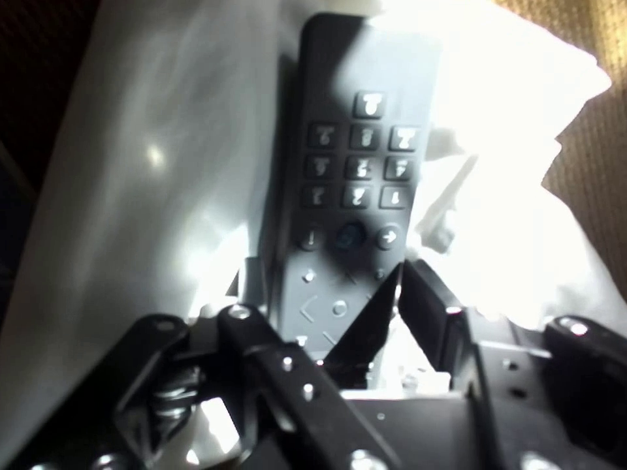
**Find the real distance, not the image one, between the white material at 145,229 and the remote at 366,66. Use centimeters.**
8.1 centimeters.

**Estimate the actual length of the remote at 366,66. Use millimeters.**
109 millimeters.

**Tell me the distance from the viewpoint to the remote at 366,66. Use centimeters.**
14.1 centimeters.

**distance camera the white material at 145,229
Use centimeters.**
13.8 centimeters.

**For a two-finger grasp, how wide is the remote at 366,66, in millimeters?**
43 millimeters.

